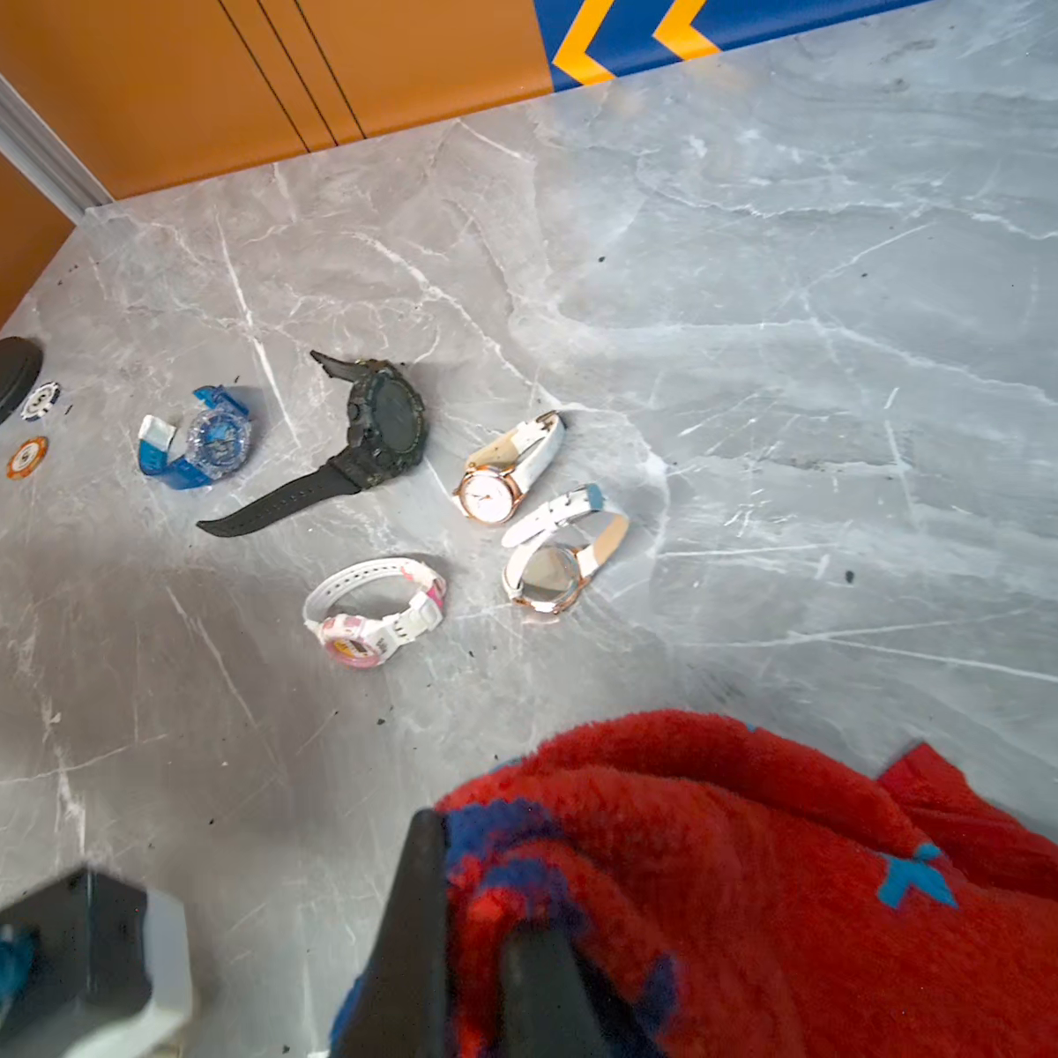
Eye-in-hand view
In a NumPy image array indexed as img[row, col] with row 0 at the top, is the row index of the black watch @ <383, 406> smaller than that of the pink-and-white watch @ <360, 641>?
(A) no
(B) yes
=> (B)
Scanning the photo from its right edge to its left, does the centre come before or after the pink-and-white watch @ <360, 641>?
(A) before
(B) after
=> (A)
Suppose the image were accidentally flipped left-to-right. On which side of centre would the pink-and-white watch @ <360, 641> then be, right or left?
(A) right
(B) left
=> (A)
